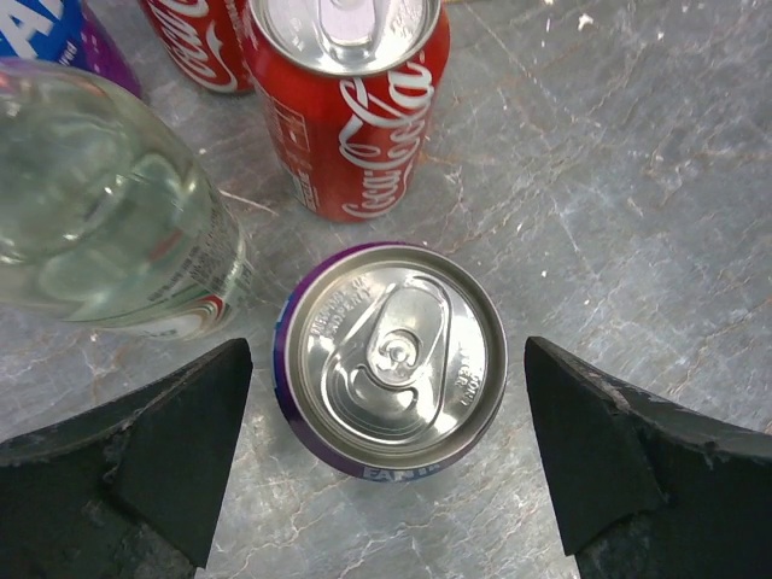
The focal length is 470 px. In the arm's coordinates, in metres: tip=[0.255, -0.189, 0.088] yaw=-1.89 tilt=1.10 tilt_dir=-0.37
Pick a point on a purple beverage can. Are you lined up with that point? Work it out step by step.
Purple beverage can: pixel (390, 343)
Going straight down, the gripper lands at: (385, 349)
Gap right in the image ≈ 0.001 m
Gap up in the image ≈ 0.001 m
Image right, in the arm's axes = (cos(yaw), sin(yaw)) = (cos(-1.89), sin(-1.89)) = (-0.314, -0.949)
Image up, in the arm's axes = (-sin(yaw), cos(yaw)) = (0.949, -0.314)
Move = gap right × image right + gap up × image up = 0.001 × (-0.314, -0.949) + 0.001 × (0.949, -0.314) = (0.001, -0.001) m
Target = tip + move = (0.255, -0.189) + (0.001, -0.001) = (0.256, -0.190) m
Length of the move = √(0.001² + (-0.001)²) = 0.001 m
Lined up (within 0.02 m)? 0.001 < 0.02, so yes
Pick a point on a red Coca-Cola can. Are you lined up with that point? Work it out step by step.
Red Coca-Cola can: pixel (346, 71)
Going straight down, the gripper lands at: (385, 349)
Gap right in the image ≈ -0.012 m
Gap up in the image ≈ 0.073 m
Image right, in the arm's axes = (cos(yaw), sin(yaw)) = (cos(-1.89), sin(-1.89)) = (-0.314, -0.949)
Image up, in the arm's axes = (-sin(yaw), cos(yaw)) = (0.949, -0.314)
Move = gap right × image right + gap up × image up = -0.012 × (-0.314, -0.949) + 0.073 × (0.949, -0.314) = (0.073, -0.012) m
Target = tip + move = (0.255, -0.189) + (0.073, -0.012) = (0.328, -0.201) m
Length of the move = √(0.073² + (-0.012)²) = 0.074 m
Lined up (within 0.02 m)? 0.074 ≥ 0.02, so no
